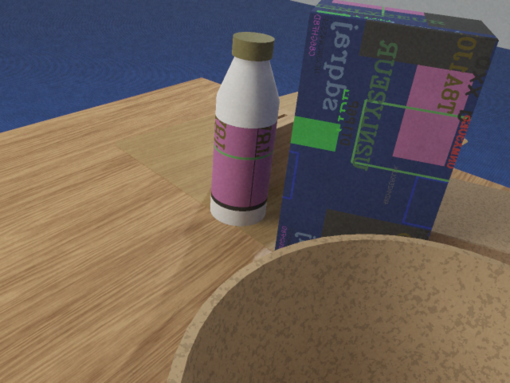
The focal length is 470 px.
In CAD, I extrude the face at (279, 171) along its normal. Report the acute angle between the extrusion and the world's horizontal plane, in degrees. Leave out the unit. 0
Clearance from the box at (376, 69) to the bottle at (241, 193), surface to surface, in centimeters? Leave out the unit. 2.0
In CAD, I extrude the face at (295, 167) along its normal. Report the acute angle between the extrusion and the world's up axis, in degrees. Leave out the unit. 90
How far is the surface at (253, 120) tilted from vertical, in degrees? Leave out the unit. 0
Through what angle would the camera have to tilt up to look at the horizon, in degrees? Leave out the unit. 31
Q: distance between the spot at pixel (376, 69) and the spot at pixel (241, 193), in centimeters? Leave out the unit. 15.1
